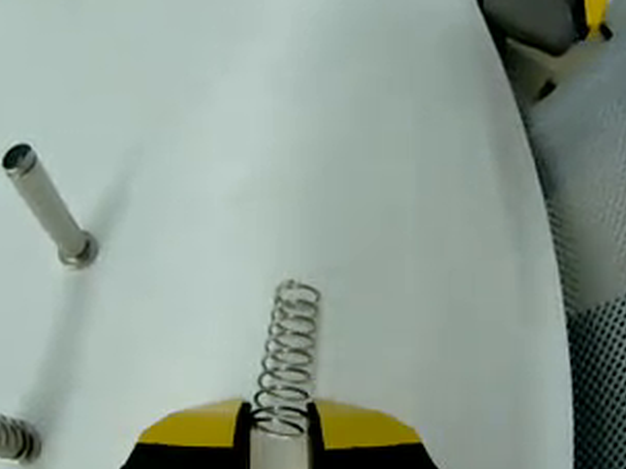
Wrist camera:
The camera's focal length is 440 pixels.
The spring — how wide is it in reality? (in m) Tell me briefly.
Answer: About 0.017 m, judging by the image.
